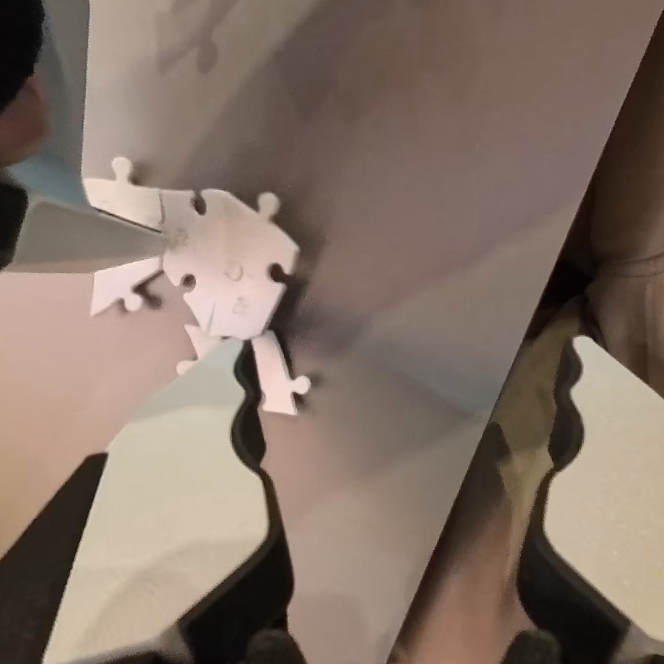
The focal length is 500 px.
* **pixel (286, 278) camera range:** 16 cm.
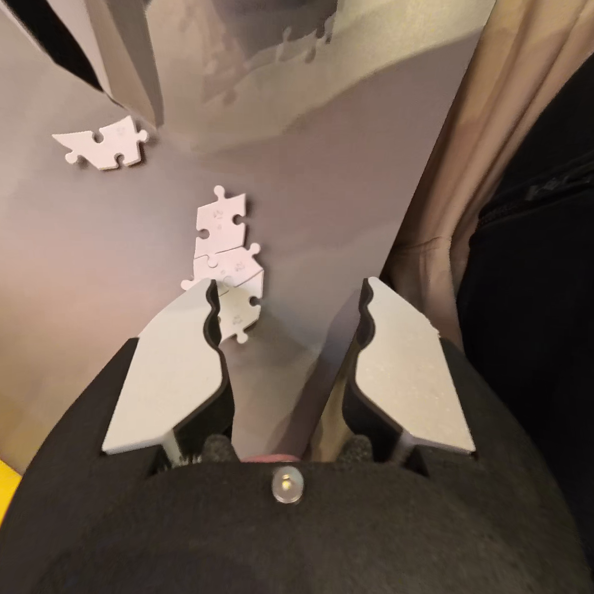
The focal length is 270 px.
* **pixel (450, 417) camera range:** 6 cm.
